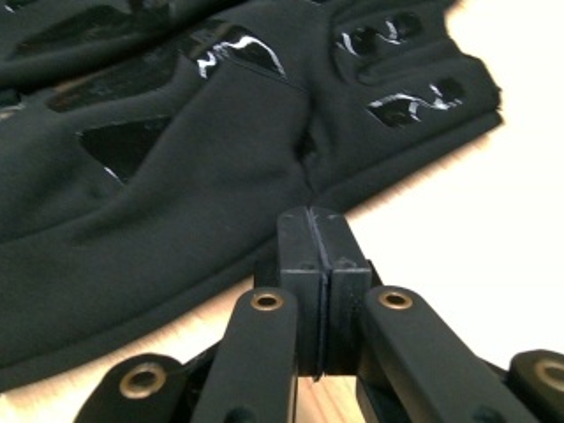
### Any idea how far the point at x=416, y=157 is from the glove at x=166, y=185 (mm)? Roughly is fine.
82 millimetres

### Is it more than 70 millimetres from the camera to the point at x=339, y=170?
yep

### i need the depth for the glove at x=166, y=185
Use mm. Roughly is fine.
114 millimetres

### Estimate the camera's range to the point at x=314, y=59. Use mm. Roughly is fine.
146 millimetres

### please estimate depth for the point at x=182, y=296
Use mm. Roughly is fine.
101 millimetres

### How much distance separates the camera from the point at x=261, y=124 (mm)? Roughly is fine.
130 millimetres

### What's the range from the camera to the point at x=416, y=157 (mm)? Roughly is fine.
129 millimetres

